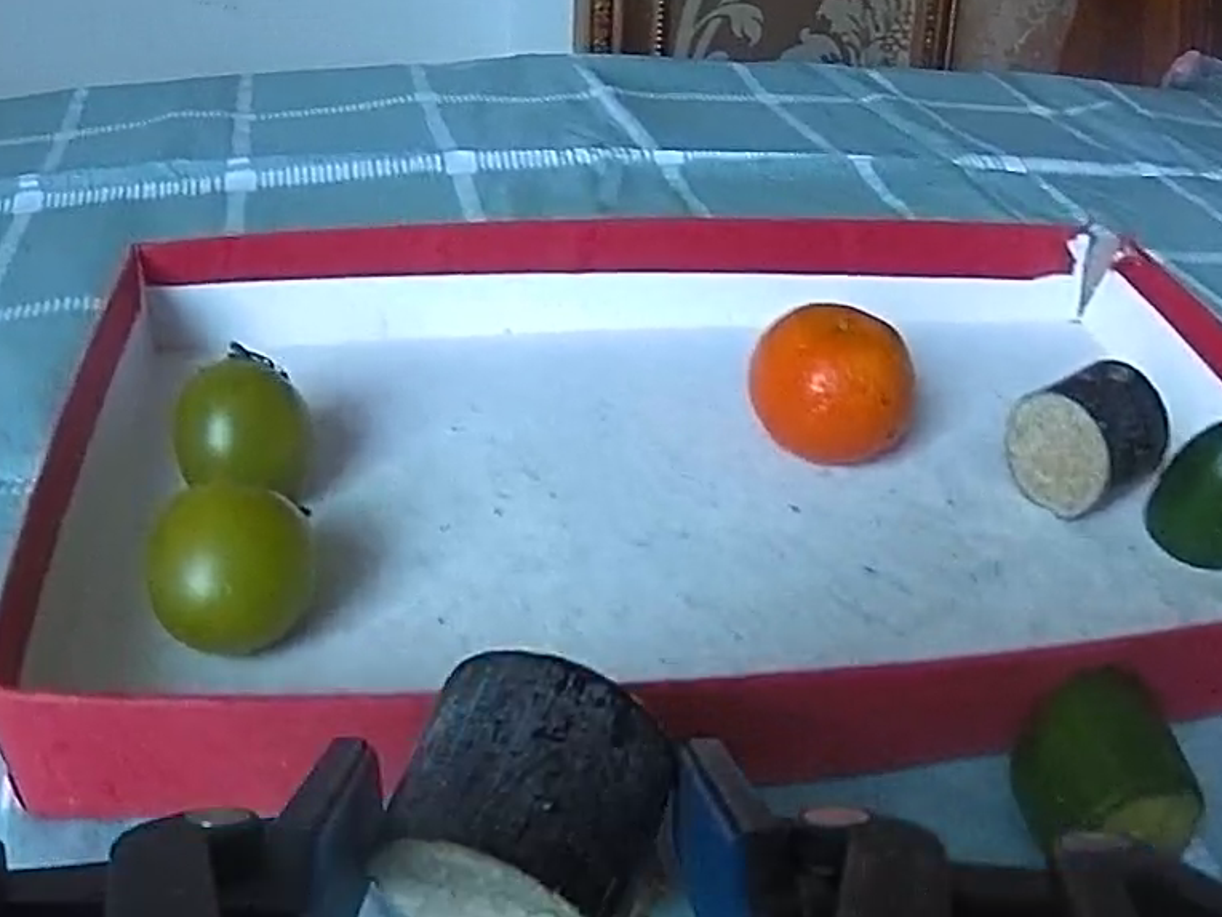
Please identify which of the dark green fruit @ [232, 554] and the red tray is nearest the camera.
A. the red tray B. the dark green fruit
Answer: B. the dark green fruit
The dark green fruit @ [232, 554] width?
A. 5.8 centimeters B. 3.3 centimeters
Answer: B. 3.3 centimeters
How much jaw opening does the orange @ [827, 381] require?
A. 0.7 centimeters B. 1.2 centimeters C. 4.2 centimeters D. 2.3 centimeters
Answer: C. 4.2 centimeters
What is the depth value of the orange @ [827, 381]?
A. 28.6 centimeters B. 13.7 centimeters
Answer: A. 28.6 centimeters
